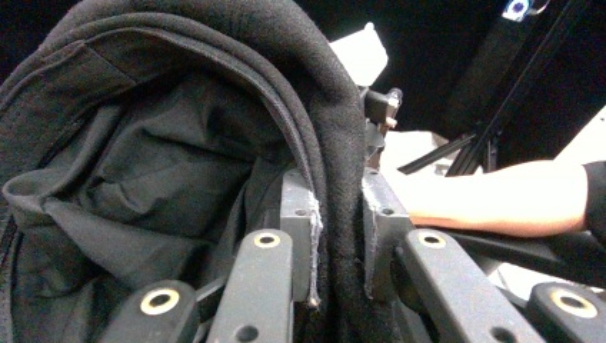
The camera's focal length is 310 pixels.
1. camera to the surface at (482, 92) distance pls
99.0 centimetres
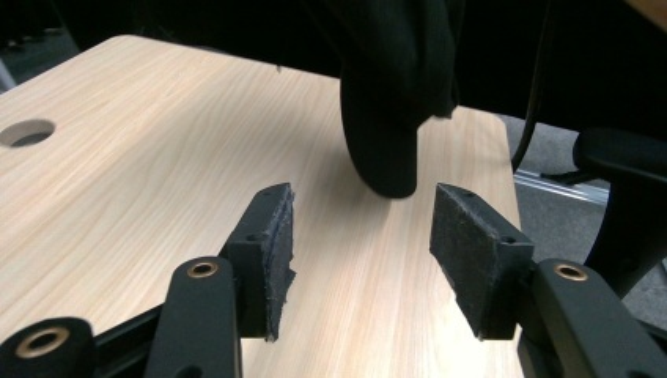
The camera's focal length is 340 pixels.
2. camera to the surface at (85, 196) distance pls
31.0 centimetres
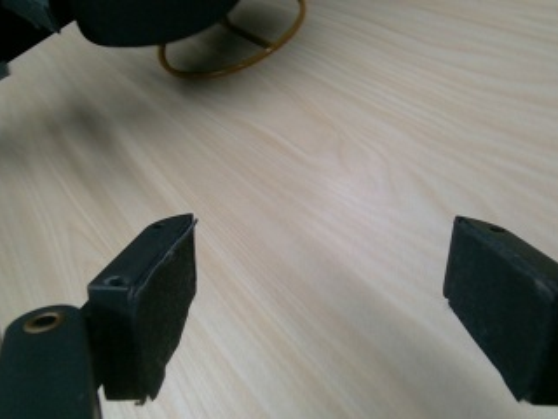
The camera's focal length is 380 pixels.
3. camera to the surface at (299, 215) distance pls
23.8 centimetres
